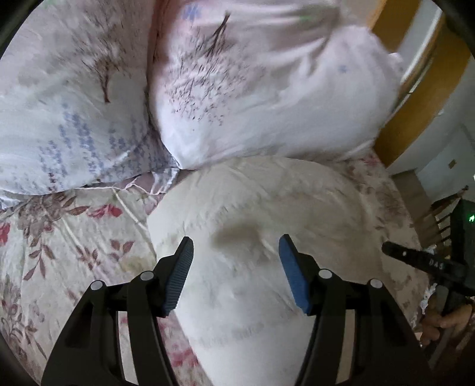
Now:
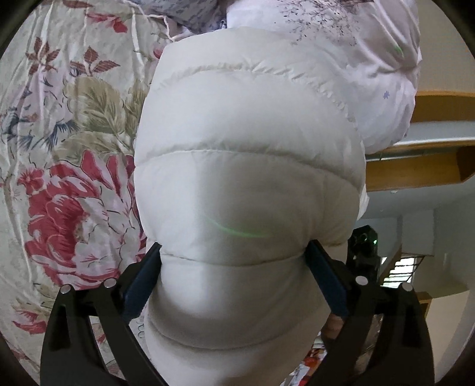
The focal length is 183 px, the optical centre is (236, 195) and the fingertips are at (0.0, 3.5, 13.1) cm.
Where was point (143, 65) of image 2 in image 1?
[147, 230]
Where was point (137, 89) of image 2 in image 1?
[154, 250]
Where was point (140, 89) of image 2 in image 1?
[155, 249]
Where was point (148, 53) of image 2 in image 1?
[144, 217]
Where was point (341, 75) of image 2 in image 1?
[283, 108]
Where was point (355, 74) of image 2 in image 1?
[295, 91]
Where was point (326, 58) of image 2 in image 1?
[257, 111]
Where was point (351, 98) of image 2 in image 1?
[314, 112]
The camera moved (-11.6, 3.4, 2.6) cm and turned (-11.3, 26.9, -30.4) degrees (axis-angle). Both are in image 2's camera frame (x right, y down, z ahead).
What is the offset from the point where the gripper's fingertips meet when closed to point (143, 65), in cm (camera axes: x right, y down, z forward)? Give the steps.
In image 1: (147, 230)
Lens distortion: large, but it mostly cancels out here
With the camera's turn undone = (147, 230) rotated by (11.3, -26.9, 30.4) degrees = (-1, 97)
Shift in x = -1 - 143 = -144 px
Pixels from centre = -1 - 236 = -237 px
Depth = (focal length * move right - pixels from centre * move ahead) / shift = (183 * (-11.6) - (-237) * 2.6) / (-144) = (-2122.8 - (-616.2)) / (-144) = -1506.6 / (-144) = 10.5 cm
Right of the camera ~ -7.5 cm
Down from the camera ~ -10.5 cm
From the fingertips = (right, down, depth) - fingertips = (-7.5, -10.5, 10.5) - (0.0, 3.5, 13.1) = (-7.5, -14.0, -2.6) cm
Between the fingers? no
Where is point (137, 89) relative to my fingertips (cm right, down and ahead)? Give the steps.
In image 1: (154, 250)
Lens distortion: large, but it mostly cancels out here
With the camera's turn undone = (154, 250) rotated by (11.3, -26.9, 30.4) degrees = (0, 130)
Shift in x = 0 - 137 = -137 px
Pixels from centre = 0 - 236 = -236 px
Depth = (focal length * move right - pixels from centre * move ahead) / shift = (183 * (-11.6) - (-236) * 2.6) / (-137) = (-2122.8 - (-613.6)) / (-137) = -1509.2 / (-137) = 11.0 cm
Right of the camera ~ -7.8 cm
Down from the camera ~ -8.3 cm
From the fingertips = (right, down, depth) - fingertips = (-7.8, -8.3, 11.0) - (0.0, 3.5, 13.1) = (-7.8, -11.8, -2.1) cm
Between the fingers? no
